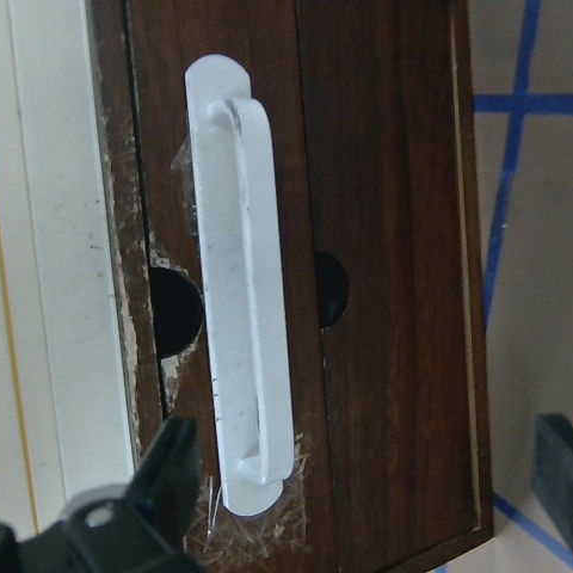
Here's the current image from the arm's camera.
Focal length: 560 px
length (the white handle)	0.20 m
